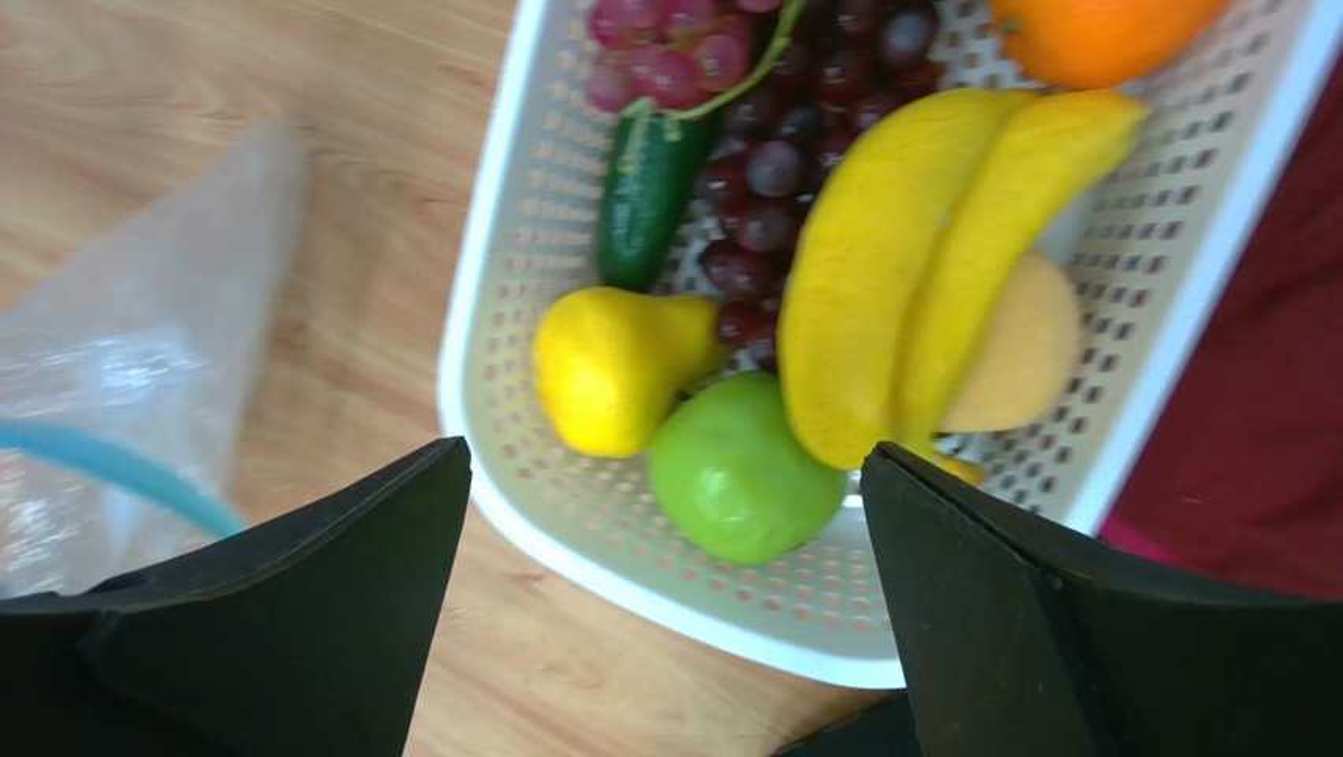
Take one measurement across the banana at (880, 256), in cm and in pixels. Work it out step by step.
Physical span: about 12.2 cm
Endpoints: (803, 444), (949, 91)
Span in the image = sqrt((949 - 803)^2 + (444 - 91)^2) = 382 px
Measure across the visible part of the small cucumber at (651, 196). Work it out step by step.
Physical span: about 3.5 cm
Endpoints: (606, 186), (685, 205)
Span in the image = sqrt((685 - 606)^2 + (205 - 186)^2) = 81 px
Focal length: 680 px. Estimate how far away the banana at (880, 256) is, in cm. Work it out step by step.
Depth = focal length * physical span / span in the image = 680 * 12.2 / 382 = 21.7 cm
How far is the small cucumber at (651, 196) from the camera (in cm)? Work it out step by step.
Depth = focal length * physical span / span in the image = 680 * 3.5 / 81 = 29.4 cm
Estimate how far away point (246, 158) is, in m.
0.380
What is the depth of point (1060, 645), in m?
0.074
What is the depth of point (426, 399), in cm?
37.5
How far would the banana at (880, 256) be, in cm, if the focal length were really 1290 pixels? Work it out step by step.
Depth = focal length * physical span / span in the image = 1290 * 12.2 / 382 = 41.2 cm
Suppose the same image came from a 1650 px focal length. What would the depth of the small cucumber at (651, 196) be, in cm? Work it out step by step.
Depth = focal length * physical span / span in the image = 1650 * 3.5 / 81 = 71.3 cm
